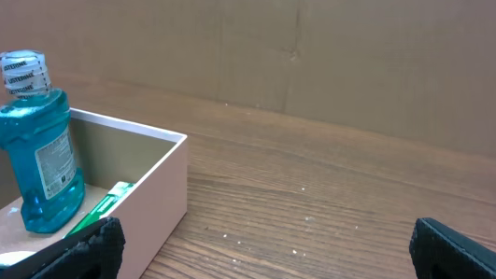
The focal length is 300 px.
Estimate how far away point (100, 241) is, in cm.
8.4
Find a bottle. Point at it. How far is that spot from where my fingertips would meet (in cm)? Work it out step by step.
Where the fingertips would meet: at (262, 235), depth ≈ 9.5 cm
Bottle: at (32, 120), depth ≈ 25.4 cm
Forward = object depth - fingertip depth = 25.4 - 9.5 = 15.9 cm
Right of the fingertips ≈ -19.5 cm
Down from the fingertips ≈ -3.7 cm
Total distance = sqrt(forward^2 + right^2 + down^2) = sqrt(15.9^2 + (-19.5)^2 + (-3.7)^2) = 25.4 cm
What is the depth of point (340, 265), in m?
0.31
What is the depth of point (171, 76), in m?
0.67
